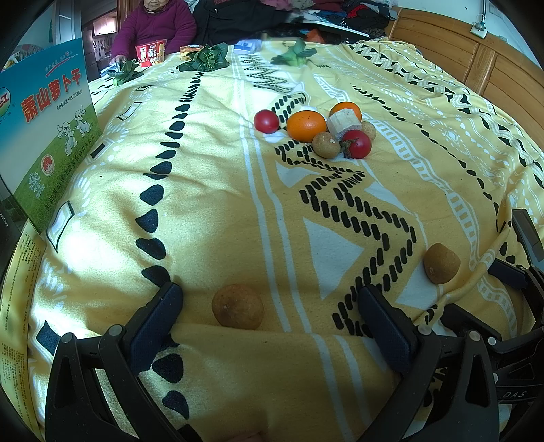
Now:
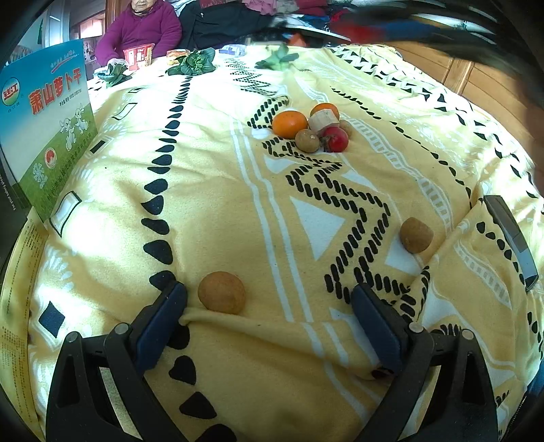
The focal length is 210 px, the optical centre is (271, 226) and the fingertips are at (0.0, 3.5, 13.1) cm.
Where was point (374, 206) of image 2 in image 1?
[400, 231]
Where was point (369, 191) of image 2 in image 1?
[395, 211]
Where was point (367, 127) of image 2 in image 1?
[391, 130]
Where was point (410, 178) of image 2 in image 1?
[439, 192]
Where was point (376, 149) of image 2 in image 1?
[402, 155]
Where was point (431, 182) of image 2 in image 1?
[460, 196]
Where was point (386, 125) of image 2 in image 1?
[410, 128]
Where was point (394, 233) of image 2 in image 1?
[417, 261]
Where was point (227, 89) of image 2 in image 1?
[240, 86]
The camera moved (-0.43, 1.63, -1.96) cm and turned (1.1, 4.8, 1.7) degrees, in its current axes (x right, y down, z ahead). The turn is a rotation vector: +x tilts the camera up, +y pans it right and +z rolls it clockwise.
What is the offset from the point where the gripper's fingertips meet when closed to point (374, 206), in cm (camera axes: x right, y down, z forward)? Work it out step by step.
In image 1: (400, 231)
Lens distortion: too large to triangulate
Depth by eye: about 13.7 cm
Right of the camera: about 7.4 cm
Down from the camera: about -1.4 cm
Offset = (right, down, depth) - fingertips = (7.4, -1.4, 13.7) - (0.0, 3.5, 13.1) = (7.4, -4.9, 0.6) cm
Would closing now pinch that exact spot? no
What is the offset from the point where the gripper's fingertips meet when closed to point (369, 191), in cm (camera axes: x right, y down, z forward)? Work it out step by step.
In image 1: (395, 211)
Lens distortion: large, but it mostly cancels out here
Without the rotation = (395, 211) rotated by (-1.1, -4.8, -1.7) degrees = (372, 212)
Disparity in y = 212 - 191 = 21 px
Pixels from centre = 212 - 226 = -14 px
Depth = (focal length * move down - pixels from centre * move ahead) / disparity = (210 * 1.63 - (-14) * (-1.96)) / 21 = (342.3 - 27.44) / 21 = 314.86 / 21 = 15.0 cm
Right of the camera: about 7.6 cm
Down from the camera: about -2.7 cm
Offset = (right, down, depth) - fingertips = (7.6, -2.7, 15.0) - (0.0, 3.5, 13.1) = (7.6, -6.2, 1.9) cm
Would closing now pinch that exact spot? no
